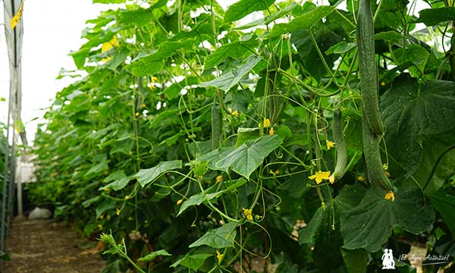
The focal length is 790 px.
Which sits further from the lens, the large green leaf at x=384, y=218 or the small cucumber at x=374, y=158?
The large green leaf

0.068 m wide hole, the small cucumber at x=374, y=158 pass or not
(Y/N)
Y

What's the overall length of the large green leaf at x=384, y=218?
Around 0.2 m

